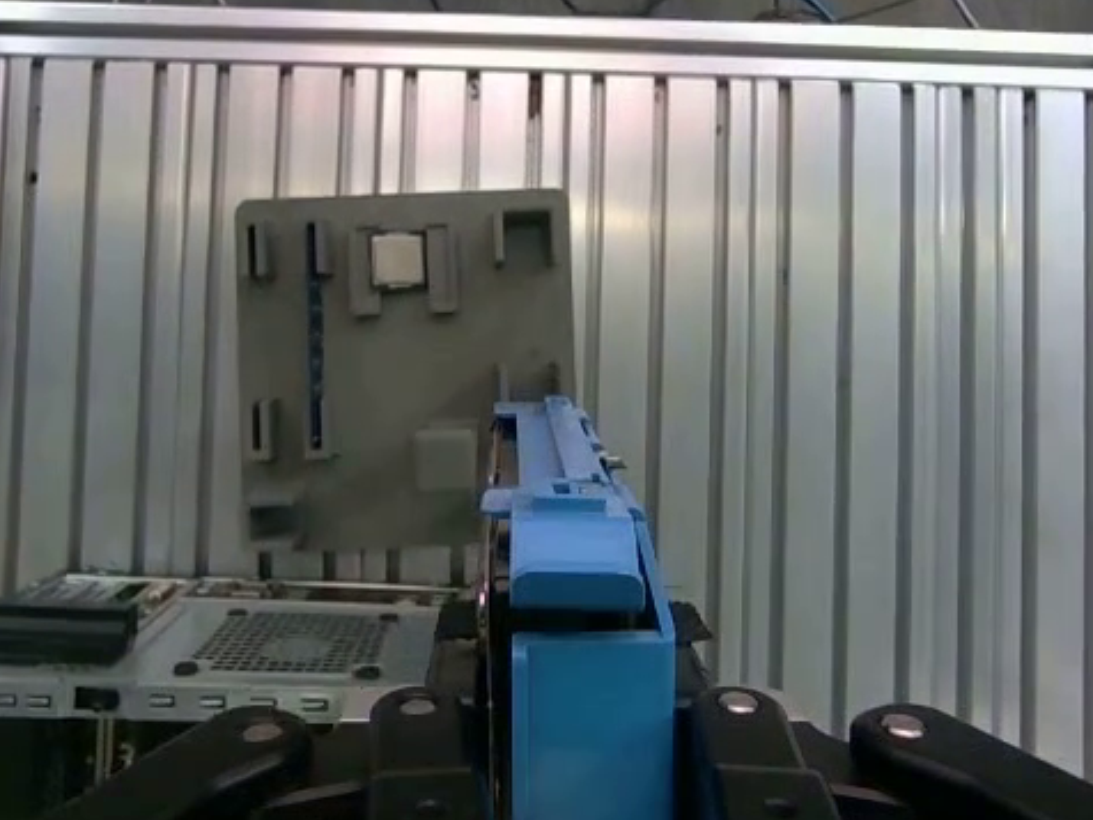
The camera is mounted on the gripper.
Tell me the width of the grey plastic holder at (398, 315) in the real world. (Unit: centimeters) Around 20.5 centimeters, I'd say.
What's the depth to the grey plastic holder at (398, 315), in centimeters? It's about 56.4 centimeters away.
